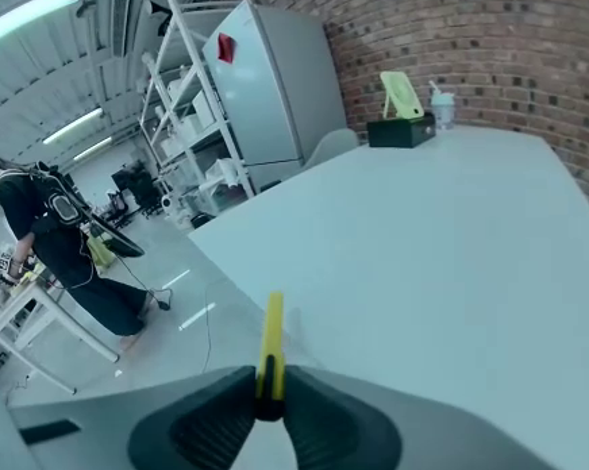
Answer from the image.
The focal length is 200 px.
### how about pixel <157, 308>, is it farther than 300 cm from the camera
no

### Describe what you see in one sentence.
A gripper holds a slim yellow object beside a white table with a black box and a green item near a brick wall, while a person in dark clothes stands in the room on the left.

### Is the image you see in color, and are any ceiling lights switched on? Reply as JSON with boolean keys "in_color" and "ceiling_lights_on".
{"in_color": true, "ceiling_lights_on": true}

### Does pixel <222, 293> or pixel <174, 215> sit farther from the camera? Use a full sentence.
Between pixel <222, 293> and pixel <174, 215>, the greater distance from the camera belongs to pixel <174, 215>.

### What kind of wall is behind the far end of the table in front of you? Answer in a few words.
A brick wall

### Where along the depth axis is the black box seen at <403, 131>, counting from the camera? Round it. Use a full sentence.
The camera is separated from the black box seen at <403, 131> by 53 cm.

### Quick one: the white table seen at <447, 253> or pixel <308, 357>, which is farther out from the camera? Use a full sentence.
Depth comparison of pixel <308, 357> and the white table seen at <447, 253>: the farther is the white table seen at <447, 253>.

